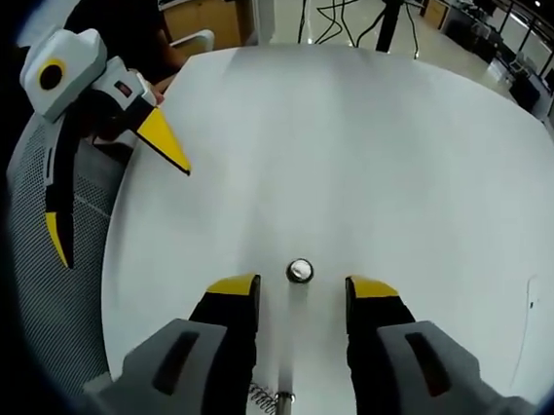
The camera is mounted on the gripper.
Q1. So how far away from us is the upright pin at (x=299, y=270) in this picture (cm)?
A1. 10.4

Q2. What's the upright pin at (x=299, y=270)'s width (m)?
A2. 0.015

